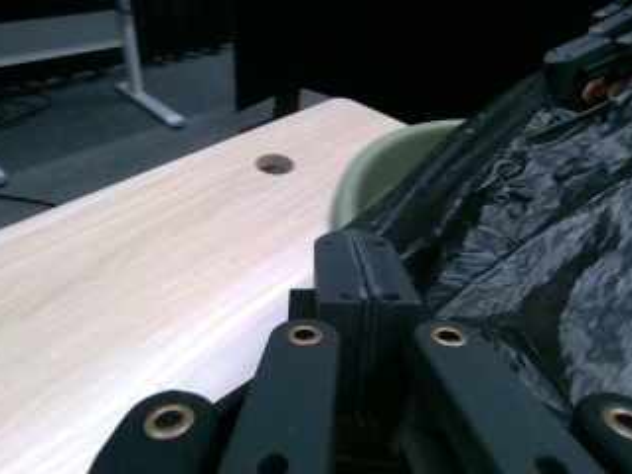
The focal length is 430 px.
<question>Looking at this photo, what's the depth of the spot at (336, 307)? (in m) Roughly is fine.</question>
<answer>0.08 meters</answer>
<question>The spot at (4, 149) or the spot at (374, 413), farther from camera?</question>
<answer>the spot at (4, 149)</answer>
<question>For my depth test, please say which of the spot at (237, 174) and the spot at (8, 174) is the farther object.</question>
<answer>the spot at (8, 174)</answer>
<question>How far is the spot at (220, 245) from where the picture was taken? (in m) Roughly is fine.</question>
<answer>0.43 meters</answer>
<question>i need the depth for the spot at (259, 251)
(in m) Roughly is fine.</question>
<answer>0.43 meters</answer>
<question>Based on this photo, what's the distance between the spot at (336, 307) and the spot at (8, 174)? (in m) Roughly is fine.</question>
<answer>1.78 meters</answer>
